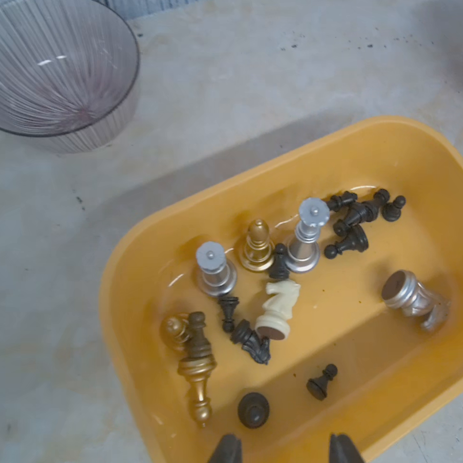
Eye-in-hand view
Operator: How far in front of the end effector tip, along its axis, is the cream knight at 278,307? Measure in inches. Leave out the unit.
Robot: 4.8
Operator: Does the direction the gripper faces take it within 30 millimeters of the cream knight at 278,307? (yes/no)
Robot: No
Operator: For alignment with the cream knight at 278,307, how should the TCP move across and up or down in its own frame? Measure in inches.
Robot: 0.1 right / 1.6 down
